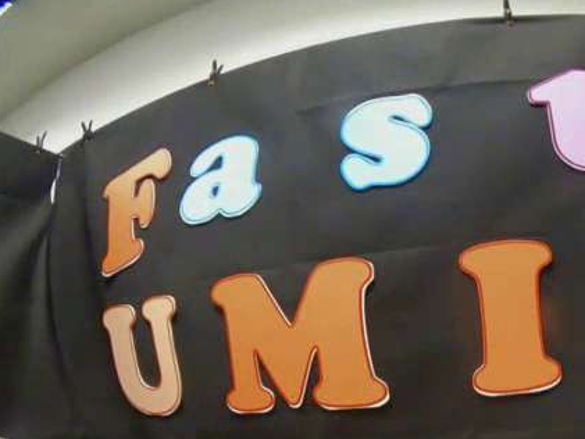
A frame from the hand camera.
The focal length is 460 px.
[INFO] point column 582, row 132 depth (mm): 733
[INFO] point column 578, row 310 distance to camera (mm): 631
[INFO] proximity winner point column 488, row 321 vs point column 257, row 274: point column 488, row 321
